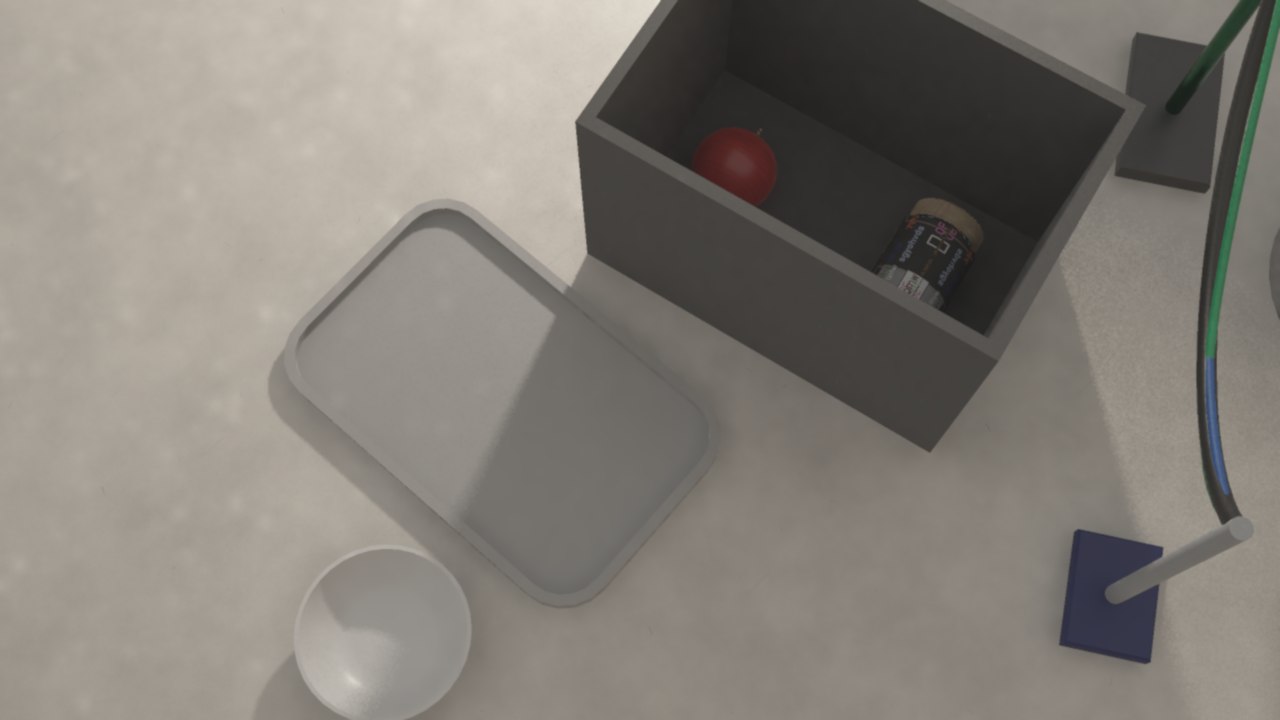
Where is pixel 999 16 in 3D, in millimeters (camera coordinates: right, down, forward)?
(293, -280, 1203)

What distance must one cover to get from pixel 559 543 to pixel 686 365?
0.165m

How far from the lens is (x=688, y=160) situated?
3.805 feet

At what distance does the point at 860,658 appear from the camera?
1.044 metres

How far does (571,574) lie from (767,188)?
0.321 metres

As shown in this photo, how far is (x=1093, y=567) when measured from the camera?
1049mm

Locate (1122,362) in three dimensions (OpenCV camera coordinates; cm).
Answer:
(36.3, 0.2, 111.1)

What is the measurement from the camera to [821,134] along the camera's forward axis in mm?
1167

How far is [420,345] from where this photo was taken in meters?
1.113

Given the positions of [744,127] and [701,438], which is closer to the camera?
[701,438]

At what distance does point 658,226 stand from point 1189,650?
1.576 feet

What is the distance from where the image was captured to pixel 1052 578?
3.481 feet

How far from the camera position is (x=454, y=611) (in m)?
1.035

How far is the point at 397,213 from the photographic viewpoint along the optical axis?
114.9cm

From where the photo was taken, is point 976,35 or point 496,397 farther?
point 496,397

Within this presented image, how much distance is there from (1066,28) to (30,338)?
850 mm

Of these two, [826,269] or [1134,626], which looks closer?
[826,269]
